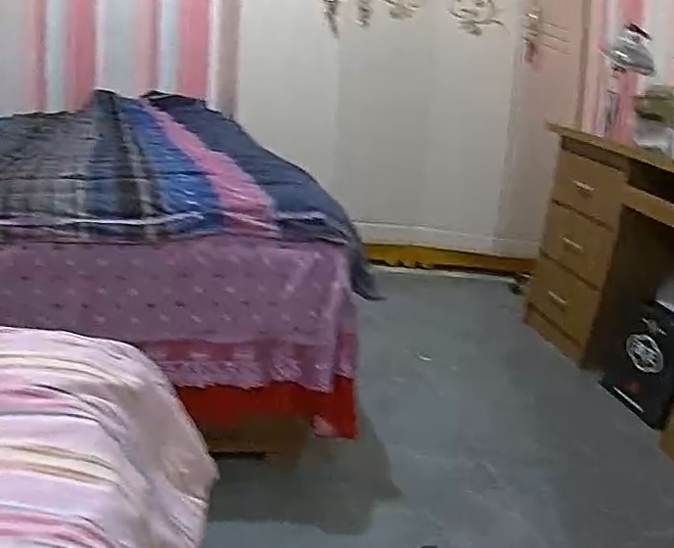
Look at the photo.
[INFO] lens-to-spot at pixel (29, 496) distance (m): 0.30
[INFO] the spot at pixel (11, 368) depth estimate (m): 0.42
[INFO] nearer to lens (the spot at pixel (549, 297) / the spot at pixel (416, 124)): spot at pixel (549, 297)
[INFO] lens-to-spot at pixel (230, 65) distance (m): 2.46
